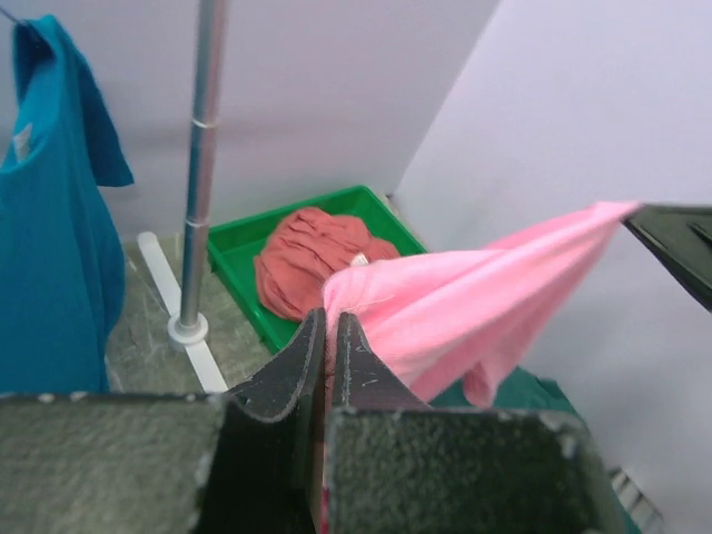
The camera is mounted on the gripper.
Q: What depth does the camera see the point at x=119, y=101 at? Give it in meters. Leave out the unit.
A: 0.540
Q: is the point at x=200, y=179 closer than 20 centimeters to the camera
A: no
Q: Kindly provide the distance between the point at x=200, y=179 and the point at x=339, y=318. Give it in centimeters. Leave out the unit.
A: 31.4
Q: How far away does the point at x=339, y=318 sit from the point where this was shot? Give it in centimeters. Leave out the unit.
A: 13.7
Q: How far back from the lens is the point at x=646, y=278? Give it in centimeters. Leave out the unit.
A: 65.5
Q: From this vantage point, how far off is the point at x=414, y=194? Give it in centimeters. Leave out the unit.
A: 99.2
